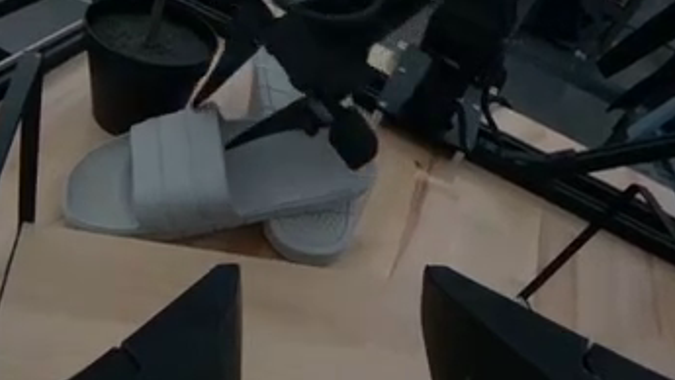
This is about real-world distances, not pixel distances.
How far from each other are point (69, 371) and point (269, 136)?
26.3 cm

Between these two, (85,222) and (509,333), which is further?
(85,222)

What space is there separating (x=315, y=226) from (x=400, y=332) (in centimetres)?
12.1

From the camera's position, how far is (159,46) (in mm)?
568

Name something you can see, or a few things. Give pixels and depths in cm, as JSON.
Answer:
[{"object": "plant pot", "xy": [143, 55], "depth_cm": 54.9}]

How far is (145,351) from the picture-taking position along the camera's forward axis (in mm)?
72

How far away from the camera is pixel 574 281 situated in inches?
27.16

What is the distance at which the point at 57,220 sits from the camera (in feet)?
1.579

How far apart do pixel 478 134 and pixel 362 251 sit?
28.9 centimetres

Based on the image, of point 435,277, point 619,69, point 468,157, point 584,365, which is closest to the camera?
point 584,365

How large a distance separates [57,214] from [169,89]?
0.472ft

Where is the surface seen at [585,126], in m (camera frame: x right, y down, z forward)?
(0.949, -0.245, 2.536)

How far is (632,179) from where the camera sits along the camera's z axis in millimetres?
922

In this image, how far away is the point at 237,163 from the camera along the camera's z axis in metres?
0.526

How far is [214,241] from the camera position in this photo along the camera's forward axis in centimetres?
52.7

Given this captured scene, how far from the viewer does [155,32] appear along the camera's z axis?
0.571 metres

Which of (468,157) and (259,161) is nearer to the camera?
(259,161)

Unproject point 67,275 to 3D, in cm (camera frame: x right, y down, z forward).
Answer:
(-17.6, 5.6, 39.7)
